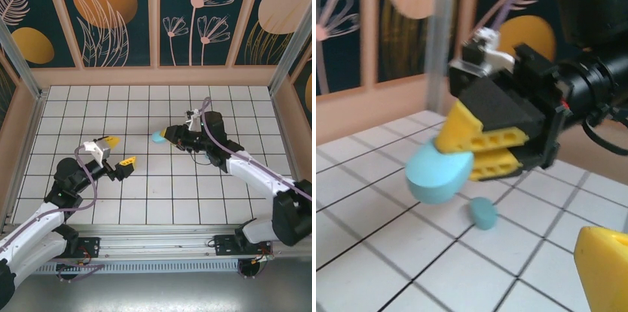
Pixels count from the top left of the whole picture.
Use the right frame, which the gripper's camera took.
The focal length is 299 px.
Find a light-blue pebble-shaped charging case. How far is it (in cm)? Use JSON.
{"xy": [436, 174], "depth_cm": 20.7}
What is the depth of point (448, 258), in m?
0.42
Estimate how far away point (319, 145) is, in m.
0.68
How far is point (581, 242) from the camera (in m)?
0.09
